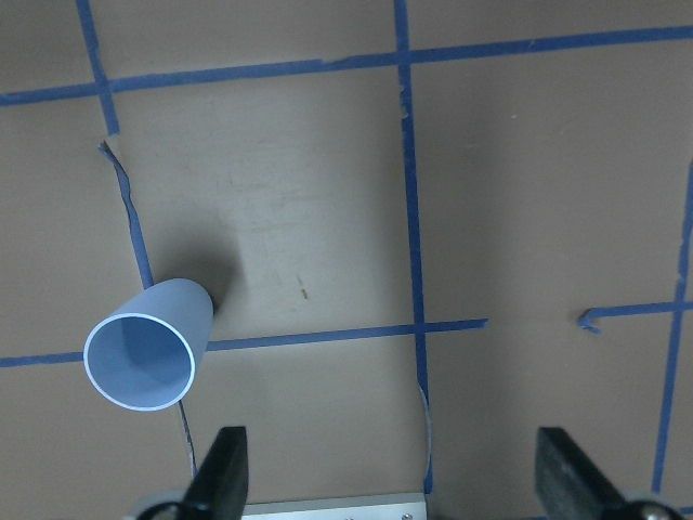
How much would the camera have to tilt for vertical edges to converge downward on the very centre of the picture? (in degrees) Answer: 19
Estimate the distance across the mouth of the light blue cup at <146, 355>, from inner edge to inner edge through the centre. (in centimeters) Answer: 7
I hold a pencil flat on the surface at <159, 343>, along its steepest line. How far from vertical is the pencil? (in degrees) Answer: 14
